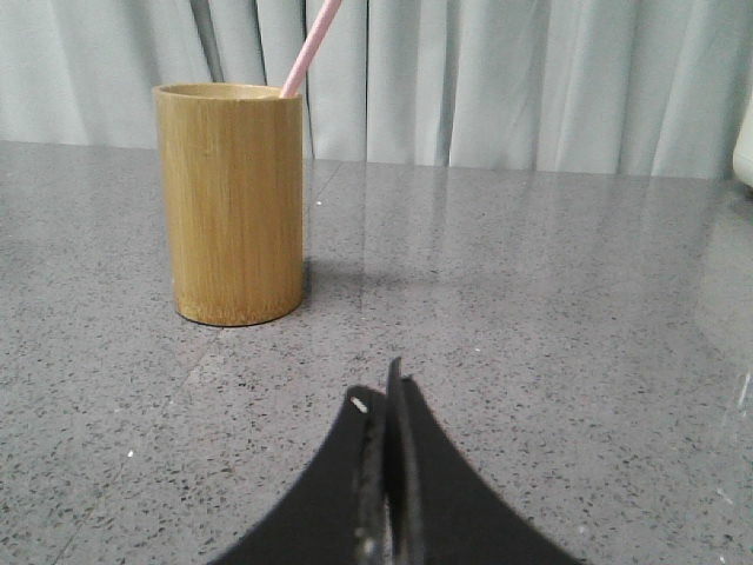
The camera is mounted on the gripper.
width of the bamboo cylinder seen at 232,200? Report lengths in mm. 77 mm.
